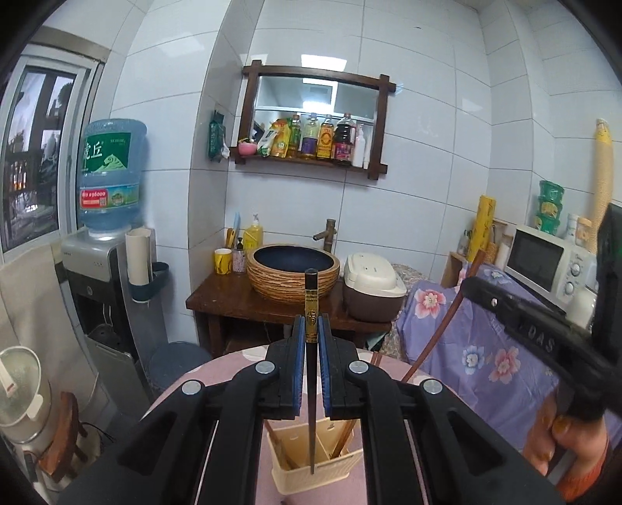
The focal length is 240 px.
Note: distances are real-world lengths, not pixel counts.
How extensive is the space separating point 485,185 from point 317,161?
1.031 meters

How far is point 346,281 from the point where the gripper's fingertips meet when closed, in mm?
719

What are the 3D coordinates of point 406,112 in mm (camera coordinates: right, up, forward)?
(493, 776, 1002)

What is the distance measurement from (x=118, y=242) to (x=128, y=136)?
34.7 cm

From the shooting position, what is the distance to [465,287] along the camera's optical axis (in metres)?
0.164

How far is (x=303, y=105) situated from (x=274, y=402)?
1.259 m

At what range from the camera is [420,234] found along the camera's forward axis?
121.8 centimetres

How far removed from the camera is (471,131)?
101.1cm

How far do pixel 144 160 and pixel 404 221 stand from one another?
4.128 feet

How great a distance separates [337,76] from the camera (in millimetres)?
909

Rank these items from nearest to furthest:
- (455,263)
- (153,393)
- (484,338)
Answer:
(153,393), (484,338), (455,263)

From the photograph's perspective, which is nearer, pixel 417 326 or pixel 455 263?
pixel 417 326

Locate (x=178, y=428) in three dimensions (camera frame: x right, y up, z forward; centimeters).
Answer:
(-3.4, -4.3, 4.2)

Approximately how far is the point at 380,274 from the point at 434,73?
47.81 inches

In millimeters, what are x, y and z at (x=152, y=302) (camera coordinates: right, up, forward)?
(-654, -173, 808)

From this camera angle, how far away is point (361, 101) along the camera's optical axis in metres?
1.008

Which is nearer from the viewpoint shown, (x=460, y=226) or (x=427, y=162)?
(x=427, y=162)

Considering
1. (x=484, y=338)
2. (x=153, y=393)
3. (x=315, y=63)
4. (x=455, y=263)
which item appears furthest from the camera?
(x=455, y=263)

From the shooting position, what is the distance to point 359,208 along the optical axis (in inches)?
46.18

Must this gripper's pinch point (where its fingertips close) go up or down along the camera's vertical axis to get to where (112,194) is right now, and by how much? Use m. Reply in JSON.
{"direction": "up", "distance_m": 0.247}

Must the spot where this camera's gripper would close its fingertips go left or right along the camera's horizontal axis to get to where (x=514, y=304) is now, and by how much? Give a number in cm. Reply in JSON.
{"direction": "right", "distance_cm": 12.4}

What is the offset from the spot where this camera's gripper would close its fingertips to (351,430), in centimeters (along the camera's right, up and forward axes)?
(6.0, -22.1, 16.0)

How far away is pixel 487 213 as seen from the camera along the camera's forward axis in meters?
0.949

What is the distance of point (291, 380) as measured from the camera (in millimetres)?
70

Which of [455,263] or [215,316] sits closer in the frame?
[215,316]

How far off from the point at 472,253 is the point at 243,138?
130.5 cm

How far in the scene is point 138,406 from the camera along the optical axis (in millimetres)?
738
